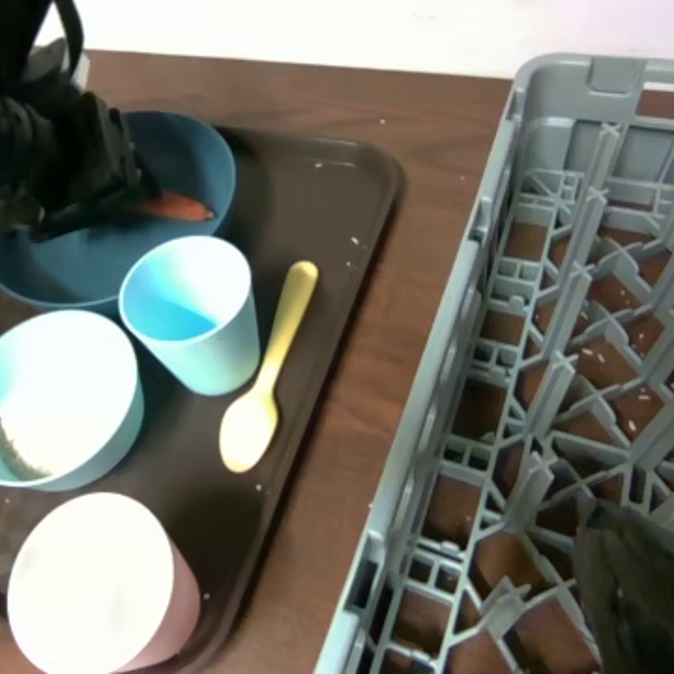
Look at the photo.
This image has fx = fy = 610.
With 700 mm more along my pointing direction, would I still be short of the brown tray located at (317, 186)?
no
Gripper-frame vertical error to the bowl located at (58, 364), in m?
down by 0.118 m
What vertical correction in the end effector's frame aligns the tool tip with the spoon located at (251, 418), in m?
down by 0.134 m
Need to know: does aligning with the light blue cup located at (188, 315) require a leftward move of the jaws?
yes
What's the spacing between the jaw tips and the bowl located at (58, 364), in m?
0.345 m
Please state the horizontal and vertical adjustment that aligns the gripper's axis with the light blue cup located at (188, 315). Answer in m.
left by 0.051 m, down by 0.081 m
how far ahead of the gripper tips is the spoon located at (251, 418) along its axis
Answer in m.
0.252 m
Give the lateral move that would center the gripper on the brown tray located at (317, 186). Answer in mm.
right by 40 mm
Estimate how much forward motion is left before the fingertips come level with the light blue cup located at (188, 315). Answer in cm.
29.1 cm
